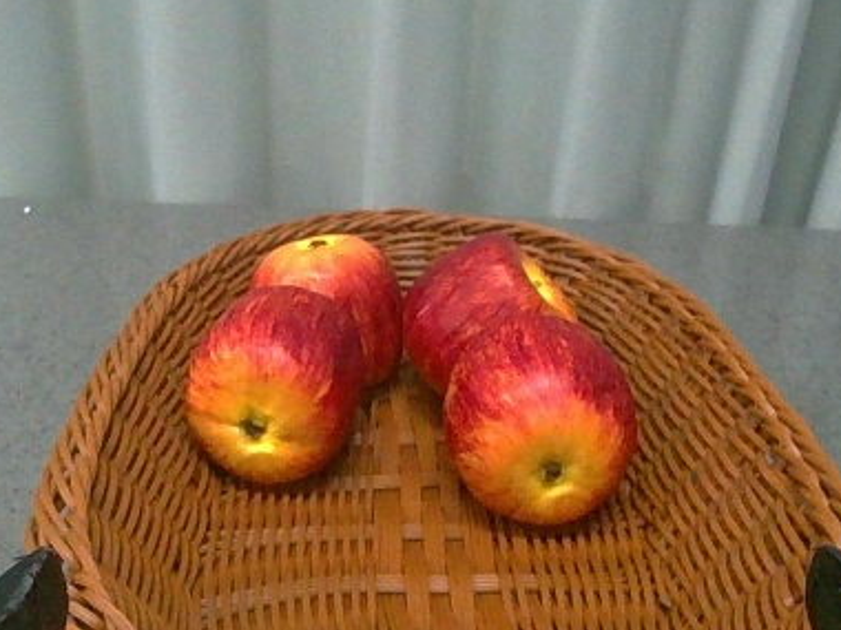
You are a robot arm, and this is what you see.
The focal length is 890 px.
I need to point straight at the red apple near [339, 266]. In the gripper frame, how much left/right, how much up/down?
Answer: left 9 millimetres, down 72 millimetres
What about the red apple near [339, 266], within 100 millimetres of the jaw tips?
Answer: no
